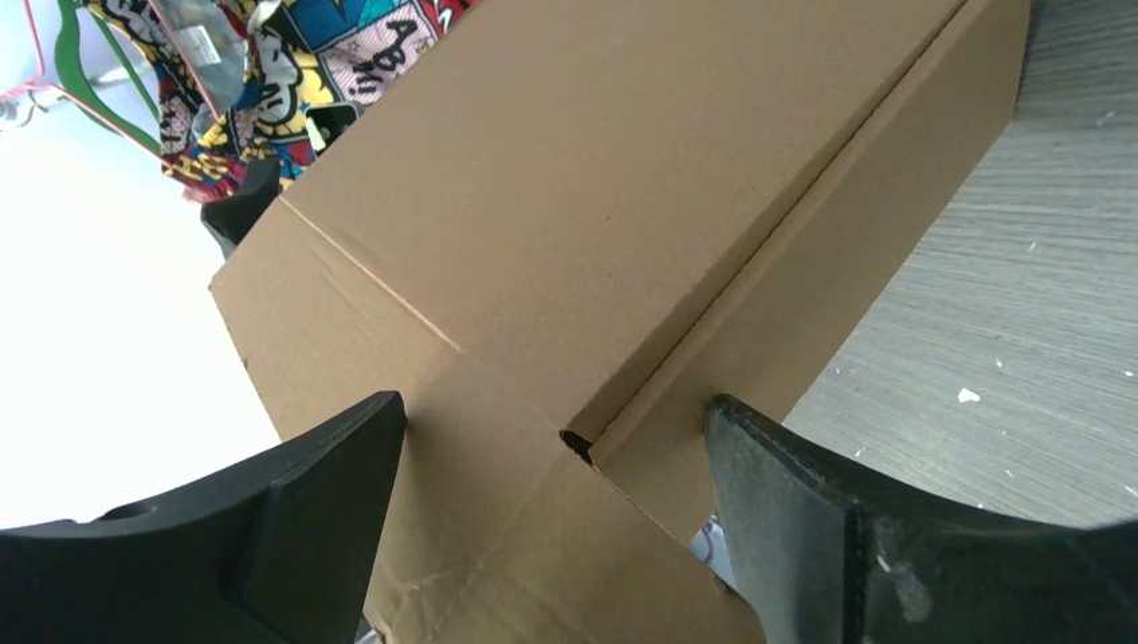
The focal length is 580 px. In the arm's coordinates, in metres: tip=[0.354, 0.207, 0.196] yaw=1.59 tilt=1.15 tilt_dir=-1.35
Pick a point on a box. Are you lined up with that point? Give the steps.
Box: at (595, 240)
Going straight down, the gripper lands at: (859, 269)
Error right in the picture ≈ -0.025 m
Error up in the picture ≈ 0.024 m
Picture right, in the arm's axes = (cos(yaw), sin(yaw)) = (cos(1.59), sin(1.59)) = (-0.019, 1.000)
Picture up, in the arm's axes = (-sin(yaw), cos(yaw)) = (-1.000, -0.019)
Move = error right × picture right + error up × picture up = -0.025 × (-0.019, 1.000) + 0.024 × (-1.000, -0.019) = (-0.024, -0.025) m
Target = tip + move = (0.354, 0.207) + (-0.024, -0.025) = (0.330, 0.182) m
Distance to move = √((-0.024)² + (-0.025)²) = 0.035 m
Lined up (within 0.02 m)? 0.035 ≥ 0.02, so no
